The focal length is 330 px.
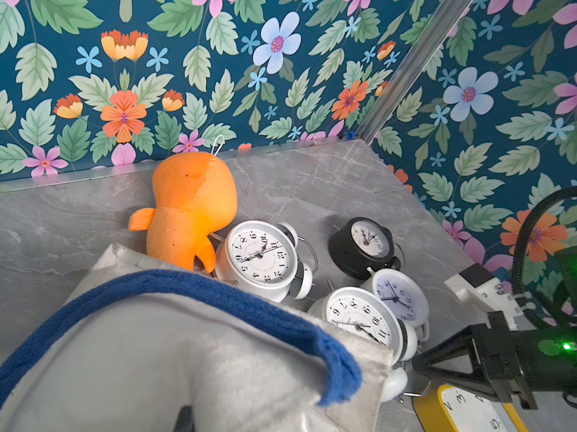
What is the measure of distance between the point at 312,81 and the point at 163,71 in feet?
0.955

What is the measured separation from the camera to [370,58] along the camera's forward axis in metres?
0.690

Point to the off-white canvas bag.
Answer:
(110,398)

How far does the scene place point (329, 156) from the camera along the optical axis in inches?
29.44

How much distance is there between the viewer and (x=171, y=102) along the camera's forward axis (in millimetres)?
491

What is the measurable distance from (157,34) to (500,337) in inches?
20.19

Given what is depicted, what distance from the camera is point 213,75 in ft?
1.658

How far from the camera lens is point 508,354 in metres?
0.375

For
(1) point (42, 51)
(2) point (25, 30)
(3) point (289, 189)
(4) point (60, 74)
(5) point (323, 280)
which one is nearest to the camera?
(2) point (25, 30)

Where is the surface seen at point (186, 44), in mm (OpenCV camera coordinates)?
(-144, -225, 446)

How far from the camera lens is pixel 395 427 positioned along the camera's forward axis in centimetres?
43.1

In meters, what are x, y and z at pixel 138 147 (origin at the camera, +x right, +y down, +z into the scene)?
(-0.251, -0.109, 0.506)

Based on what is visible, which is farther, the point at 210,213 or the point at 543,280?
the point at 543,280

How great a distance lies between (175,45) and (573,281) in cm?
49.8

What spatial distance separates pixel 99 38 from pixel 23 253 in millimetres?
272

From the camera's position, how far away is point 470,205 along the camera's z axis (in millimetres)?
717

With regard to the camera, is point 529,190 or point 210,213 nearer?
point 210,213

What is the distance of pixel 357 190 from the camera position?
71.2 centimetres
